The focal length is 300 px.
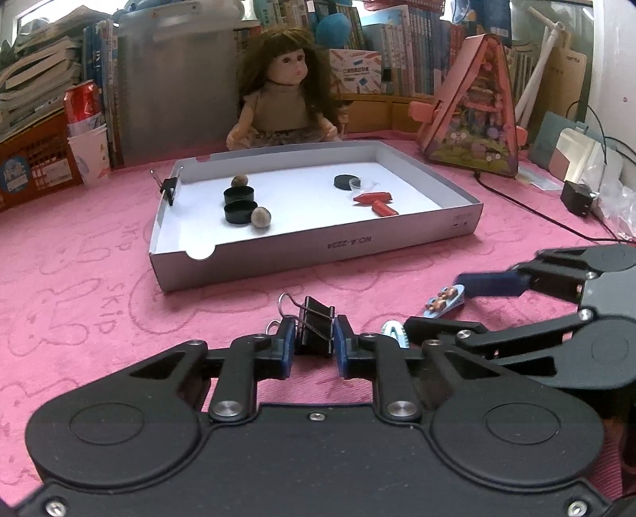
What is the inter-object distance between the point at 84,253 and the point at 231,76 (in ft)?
1.289

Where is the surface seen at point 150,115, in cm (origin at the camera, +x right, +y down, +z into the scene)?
(-30.0, -24.4, 43.2)

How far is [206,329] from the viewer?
0.175m

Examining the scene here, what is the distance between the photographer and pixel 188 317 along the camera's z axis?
0.598ft

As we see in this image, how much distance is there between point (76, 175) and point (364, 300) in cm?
54.5

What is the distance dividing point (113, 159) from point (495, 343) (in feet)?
1.938

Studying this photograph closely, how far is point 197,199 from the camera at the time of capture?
319mm

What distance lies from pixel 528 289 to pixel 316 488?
17.9cm

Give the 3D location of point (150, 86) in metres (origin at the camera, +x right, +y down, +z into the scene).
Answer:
(-0.297, -0.294, 0.411)

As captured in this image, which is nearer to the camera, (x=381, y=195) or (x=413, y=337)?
(x=413, y=337)

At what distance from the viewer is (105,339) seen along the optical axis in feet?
0.520

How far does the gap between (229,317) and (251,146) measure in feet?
1.171

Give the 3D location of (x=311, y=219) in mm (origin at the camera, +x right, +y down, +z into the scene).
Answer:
(-6, -31, 290)

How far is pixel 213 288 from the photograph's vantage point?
20.5cm

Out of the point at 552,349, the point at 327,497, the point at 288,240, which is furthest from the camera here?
the point at 288,240

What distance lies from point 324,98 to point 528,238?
380 millimetres

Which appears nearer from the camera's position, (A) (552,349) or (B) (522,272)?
(A) (552,349)

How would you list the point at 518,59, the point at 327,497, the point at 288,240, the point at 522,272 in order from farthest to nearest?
the point at 518,59, the point at 288,240, the point at 522,272, the point at 327,497

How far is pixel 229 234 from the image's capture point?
26.2 cm

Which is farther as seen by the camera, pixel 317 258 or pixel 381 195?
pixel 381 195

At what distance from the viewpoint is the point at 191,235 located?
256 mm

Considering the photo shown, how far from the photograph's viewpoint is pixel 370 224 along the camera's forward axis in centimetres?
22.2

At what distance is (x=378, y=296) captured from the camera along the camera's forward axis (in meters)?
0.206
